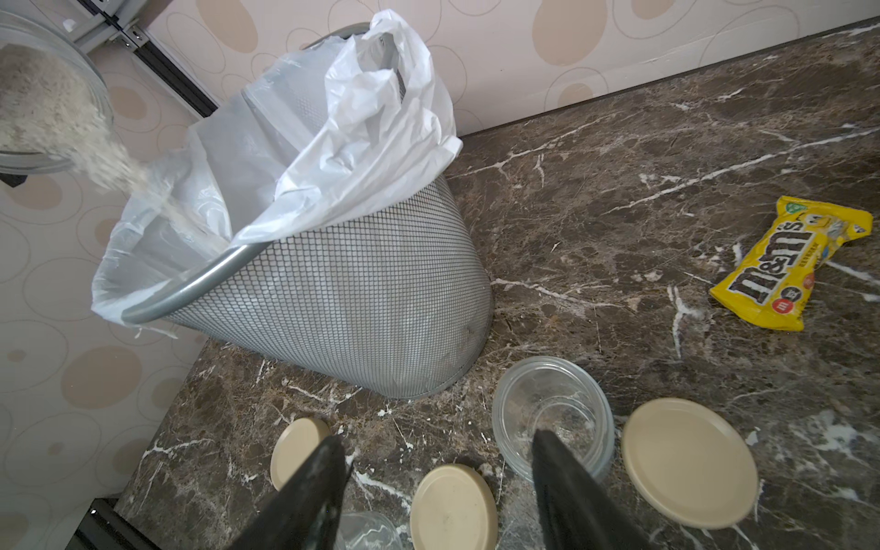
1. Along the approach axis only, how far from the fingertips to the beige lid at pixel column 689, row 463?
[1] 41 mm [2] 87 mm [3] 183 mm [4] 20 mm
[2]
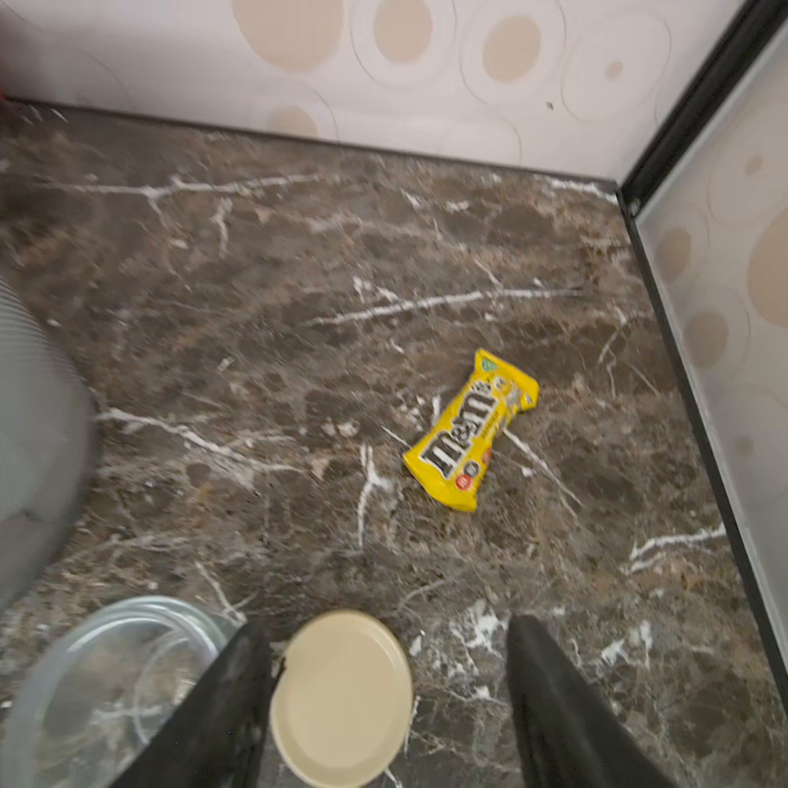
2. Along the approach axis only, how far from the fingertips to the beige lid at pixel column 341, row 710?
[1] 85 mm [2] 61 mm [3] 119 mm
[1]
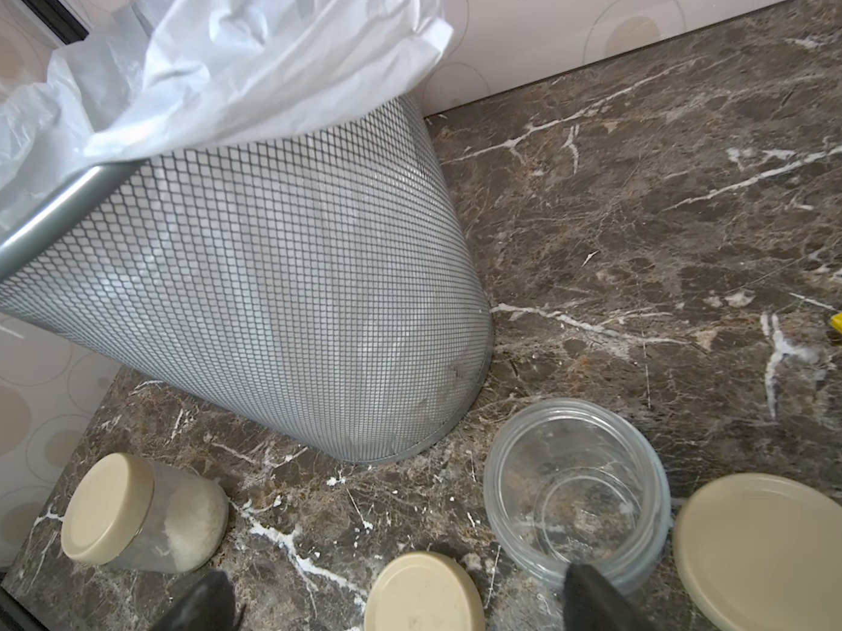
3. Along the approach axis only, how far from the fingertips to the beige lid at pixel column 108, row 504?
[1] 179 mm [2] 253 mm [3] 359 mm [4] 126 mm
[1]
